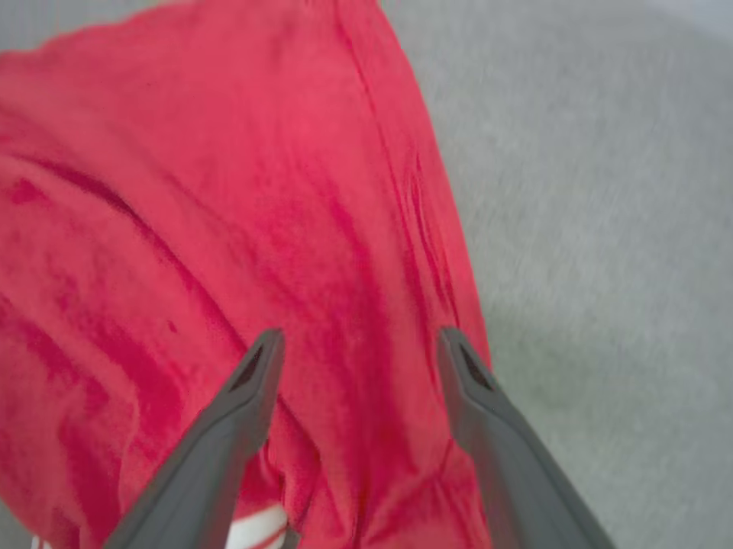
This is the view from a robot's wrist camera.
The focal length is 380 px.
### Which sits further from the lens, the surface at (392, 406) or the surface at (33, 145)? Reply in plain English.
The surface at (33, 145) is further.

### Checking: how far is the surface at (407, 340) from the surface at (123, 59) in centimeters? Reply in plain English.
Approximately 23.3 centimeters.

### depth from camera for the surface at (511, 74)
Answer in centimeters. Reply in plain English.
22.7 centimeters from the camera.

### Estimate the true distance between the surface at (33, 145) and the surface at (511, 74). Answer in centimeters. Reply in plain English.
Close to 27.9 centimeters.

### In terms of distance to the camera, which is greater: the surface at (407, 340) or the surface at (348, 128)? Reply in plain English.
I'd go with the surface at (348, 128).

### How far does the camera sit from the surface at (123, 59) in centimeters? Reply in plain English.
Roughly 21.3 centimeters.

### Less than 10 centimeters between the lens and the surface at (385, 141)?
No.

